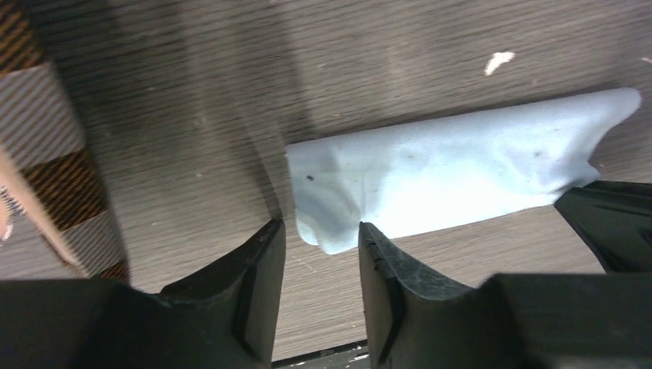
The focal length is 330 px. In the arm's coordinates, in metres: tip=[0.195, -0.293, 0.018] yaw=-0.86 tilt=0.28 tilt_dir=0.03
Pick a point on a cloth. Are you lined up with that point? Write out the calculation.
Cloth: at (460, 174)
Spot straight below the gripper: (320, 225)
Offset right in the image ~ 0.060 m
Offset up in the image ~ 0.024 m
Image right, in the arm's axes = (cos(yaw), sin(yaw)) = (cos(-0.86), sin(-0.86)) = (0.652, -0.758)
Image up, in the arm's axes = (-sin(yaw), cos(yaw)) = (0.758, 0.652)
Move = offset right * image right + offset up * image up = 0.060 * (0.652, -0.758) + 0.024 * (0.758, 0.652) = (0.057, -0.030) m
Target = tip + move = (0.195, -0.293) + (0.057, -0.030) = (0.252, -0.323) m
Length of the move = sqrt(0.057**2 + (-0.030)**2) = 0.064 m
Lined up (within 0.02 m)? 0.064 >= 0.02, so no
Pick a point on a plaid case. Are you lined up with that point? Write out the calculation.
Plaid case: at (53, 153)
Spot straight below the gripper: (320, 225)
Offset right in the image ~ -0.059 m
Offset up in the image ~ 0.073 m
Image right, in the arm's axes = (cos(yaw), sin(yaw)) = (cos(-0.86), sin(-0.86)) = (0.652, -0.758)
Image up, in the arm's axes = (-sin(yaw), cos(yaw)) = (0.758, 0.652)
Move = offset right * image right + offset up * image up = -0.059 * (0.652, -0.758) + 0.073 * (0.758, 0.652) = (0.017, 0.092) m
Target = tip + move = (0.195, -0.293) + (0.017, 0.092) = (0.212, -0.201) m
Length of the move = sqrt(0.017**2 + 0.092**2) = 0.094 m
Lined up (within 0.02 m)? 0.094 >= 0.02, so no
